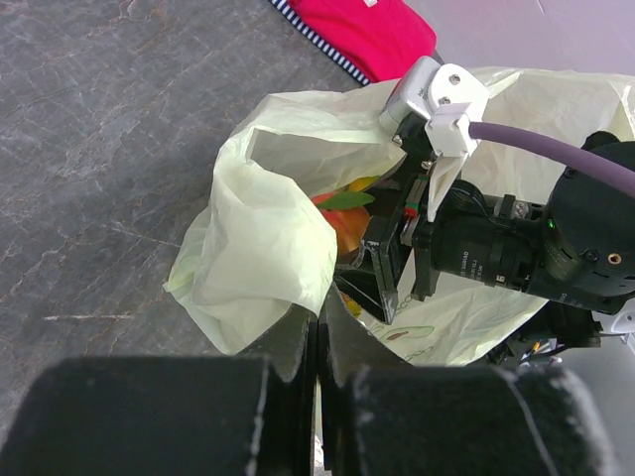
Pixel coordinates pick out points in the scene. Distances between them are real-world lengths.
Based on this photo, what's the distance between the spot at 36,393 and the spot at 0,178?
About 40.1 cm apart.
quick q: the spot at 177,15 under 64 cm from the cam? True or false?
true
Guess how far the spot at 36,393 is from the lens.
I'd say 3.3 cm.
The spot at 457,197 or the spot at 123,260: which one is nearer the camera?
the spot at 457,197
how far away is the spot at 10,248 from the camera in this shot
About 32.4 cm.
